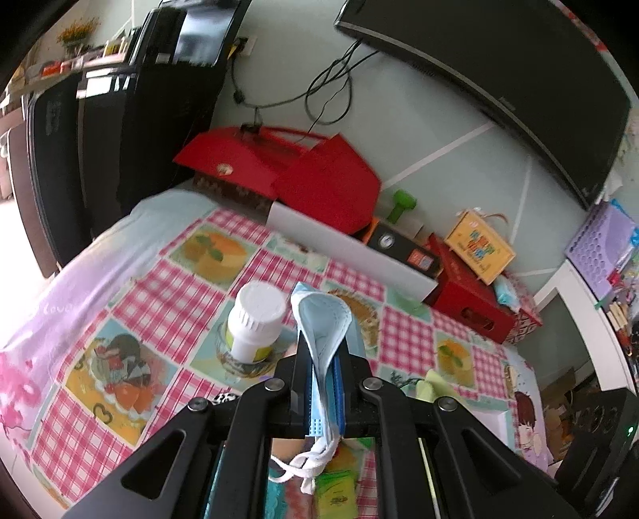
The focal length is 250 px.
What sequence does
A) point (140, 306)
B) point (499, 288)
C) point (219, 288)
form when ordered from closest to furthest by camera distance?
1. point (140, 306)
2. point (219, 288)
3. point (499, 288)

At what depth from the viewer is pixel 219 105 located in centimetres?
61.2

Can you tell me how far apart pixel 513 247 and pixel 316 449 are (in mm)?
920

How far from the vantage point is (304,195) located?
46.9cm

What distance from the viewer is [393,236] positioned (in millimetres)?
472

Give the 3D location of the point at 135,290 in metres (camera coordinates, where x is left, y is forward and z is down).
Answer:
(0.243, 0.259, 0.021)

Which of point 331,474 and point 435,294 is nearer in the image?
point 331,474

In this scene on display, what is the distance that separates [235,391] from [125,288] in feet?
0.657

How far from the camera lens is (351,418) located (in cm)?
6.6

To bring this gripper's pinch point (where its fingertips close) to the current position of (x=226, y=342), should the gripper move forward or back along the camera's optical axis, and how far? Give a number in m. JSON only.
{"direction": "forward", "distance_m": 0.149}

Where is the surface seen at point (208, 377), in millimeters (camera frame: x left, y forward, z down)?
(125, 240, 117)

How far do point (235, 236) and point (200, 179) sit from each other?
0.343 metres

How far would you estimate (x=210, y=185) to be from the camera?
0.610 m

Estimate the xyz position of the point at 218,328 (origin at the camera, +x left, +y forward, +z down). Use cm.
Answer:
(12.6, 28.7, 6.8)

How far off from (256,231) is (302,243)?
10.8 centimetres

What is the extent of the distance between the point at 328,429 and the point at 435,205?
746 mm

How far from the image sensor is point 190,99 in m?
0.448

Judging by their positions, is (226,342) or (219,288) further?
(219,288)

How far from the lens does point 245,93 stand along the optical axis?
582 mm

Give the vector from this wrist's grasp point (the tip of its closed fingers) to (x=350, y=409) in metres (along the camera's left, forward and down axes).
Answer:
(-0.010, -0.061, 0.008)

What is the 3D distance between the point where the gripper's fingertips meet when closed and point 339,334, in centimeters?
3.4

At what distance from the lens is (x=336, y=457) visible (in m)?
0.221

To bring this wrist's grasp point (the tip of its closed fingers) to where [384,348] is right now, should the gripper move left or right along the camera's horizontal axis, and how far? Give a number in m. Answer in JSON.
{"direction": "right", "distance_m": 0.103}

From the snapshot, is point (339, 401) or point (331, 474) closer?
point (339, 401)

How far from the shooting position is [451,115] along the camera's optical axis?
0.505 meters

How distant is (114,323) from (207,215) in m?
0.266

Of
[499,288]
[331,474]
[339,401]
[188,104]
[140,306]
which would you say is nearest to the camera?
[339,401]
